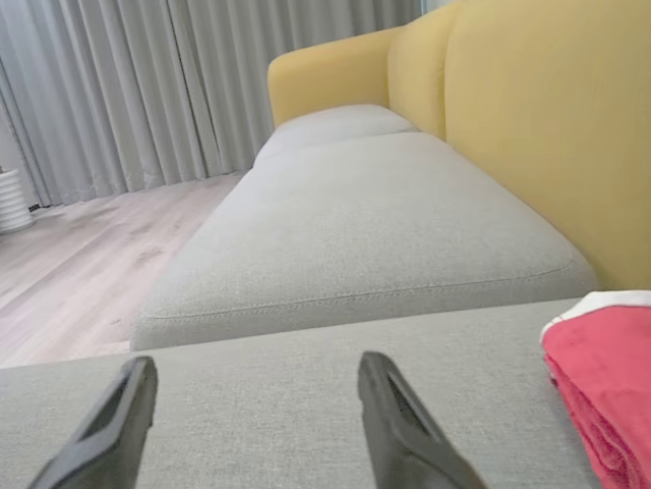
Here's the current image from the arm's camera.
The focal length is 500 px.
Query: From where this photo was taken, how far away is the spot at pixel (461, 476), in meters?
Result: 0.074 m
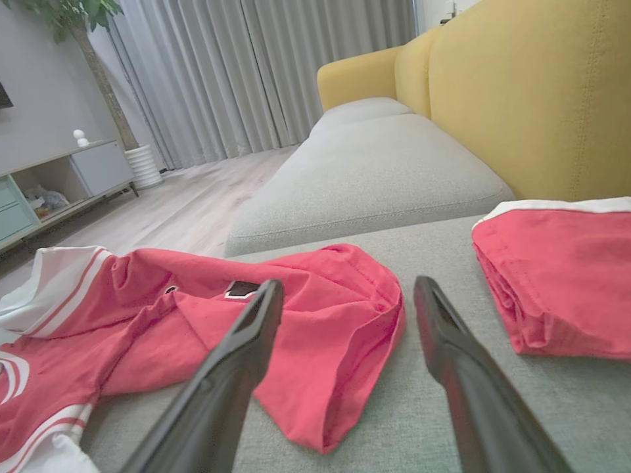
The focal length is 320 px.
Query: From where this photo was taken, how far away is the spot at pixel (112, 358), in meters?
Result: 0.235 m
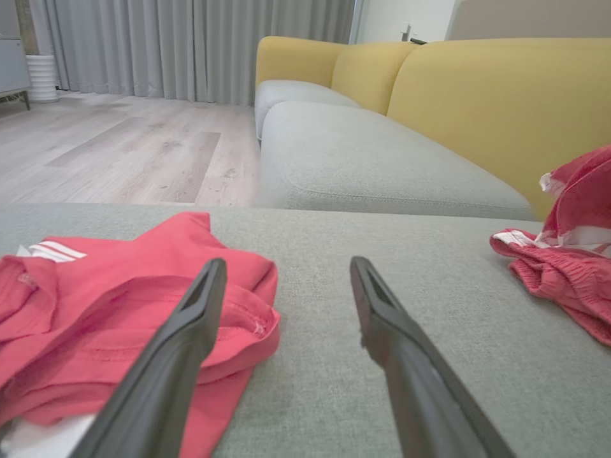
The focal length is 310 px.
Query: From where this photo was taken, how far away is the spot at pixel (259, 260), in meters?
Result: 0.202 m
